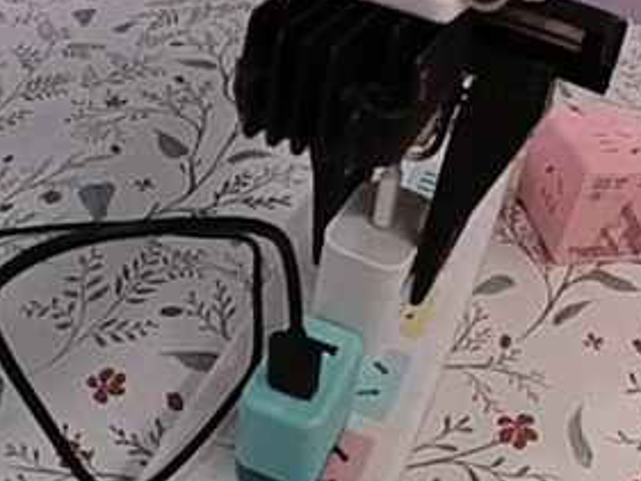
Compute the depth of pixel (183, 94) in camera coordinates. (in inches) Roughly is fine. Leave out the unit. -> 19
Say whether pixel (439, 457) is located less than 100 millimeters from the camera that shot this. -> no
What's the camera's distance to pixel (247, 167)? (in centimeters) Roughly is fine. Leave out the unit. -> 42
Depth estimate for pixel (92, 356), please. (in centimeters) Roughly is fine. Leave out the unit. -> 31
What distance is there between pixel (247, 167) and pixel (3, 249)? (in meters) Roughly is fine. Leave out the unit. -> 0.14
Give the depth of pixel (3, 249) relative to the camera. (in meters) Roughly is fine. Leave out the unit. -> 0.36
